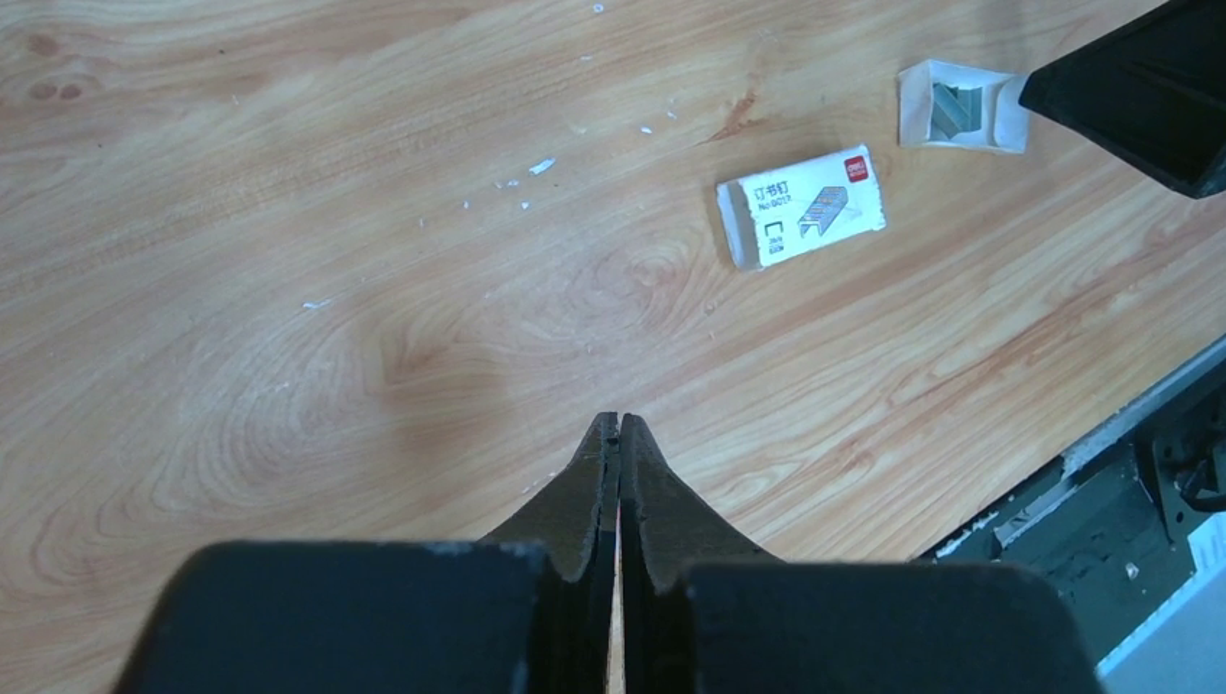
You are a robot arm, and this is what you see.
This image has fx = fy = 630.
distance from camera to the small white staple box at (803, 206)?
about 21.2 centimetres

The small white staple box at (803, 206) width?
about 2.9 centimetres

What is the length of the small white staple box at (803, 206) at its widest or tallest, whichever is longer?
about 5.6 centimetres

